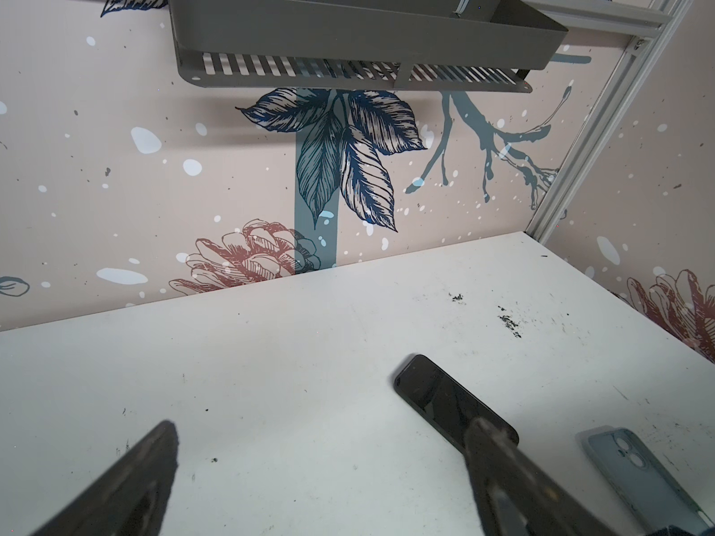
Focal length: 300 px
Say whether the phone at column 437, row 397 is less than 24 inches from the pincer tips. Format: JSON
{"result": true}
